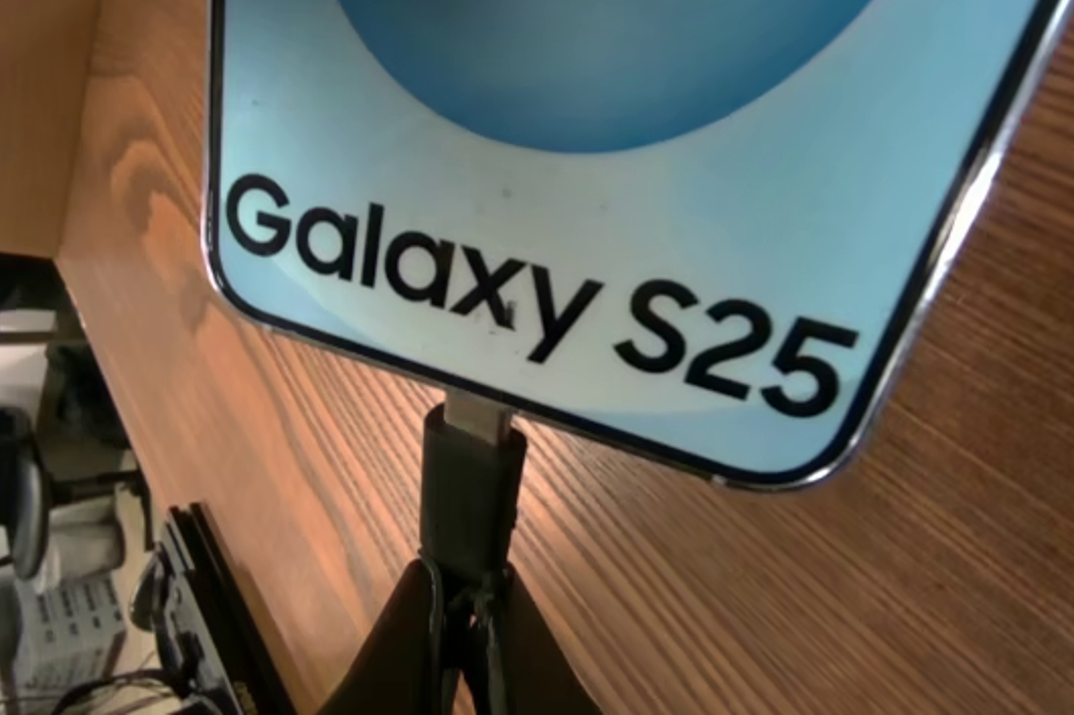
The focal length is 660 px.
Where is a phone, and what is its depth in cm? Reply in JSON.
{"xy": [602, 199], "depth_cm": 5.8}
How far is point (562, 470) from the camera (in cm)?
21.5
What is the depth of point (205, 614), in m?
0.359
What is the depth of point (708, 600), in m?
0.181
